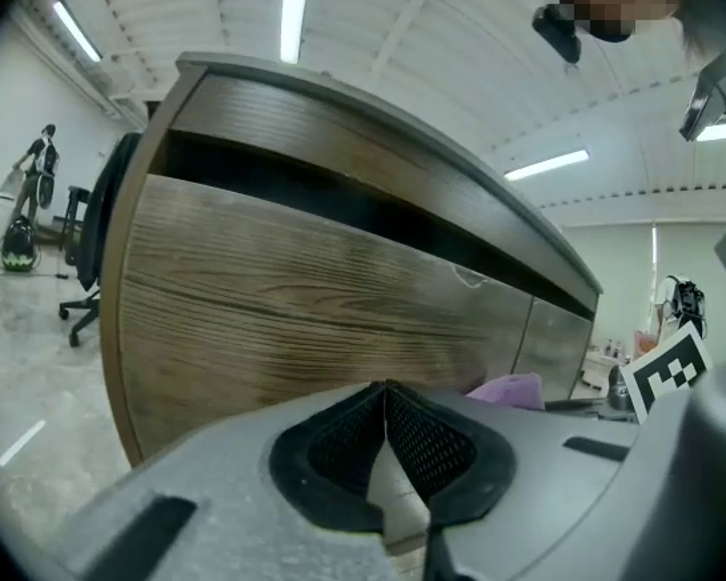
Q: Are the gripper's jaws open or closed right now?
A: The gripper looks closed, with its dark finger tips meeting.
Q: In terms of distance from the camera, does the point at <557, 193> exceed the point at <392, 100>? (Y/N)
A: Y
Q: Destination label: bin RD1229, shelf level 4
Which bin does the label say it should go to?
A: Bin RD1229
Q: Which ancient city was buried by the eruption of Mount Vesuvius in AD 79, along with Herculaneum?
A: Pompeii
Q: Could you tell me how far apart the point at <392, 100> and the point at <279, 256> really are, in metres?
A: 2.946 meters
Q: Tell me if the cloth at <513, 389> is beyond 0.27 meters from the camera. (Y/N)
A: N
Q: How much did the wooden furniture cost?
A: I can't tell its price from the photo.
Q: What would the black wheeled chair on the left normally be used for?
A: It is normally used for sitting, such as at a desk.
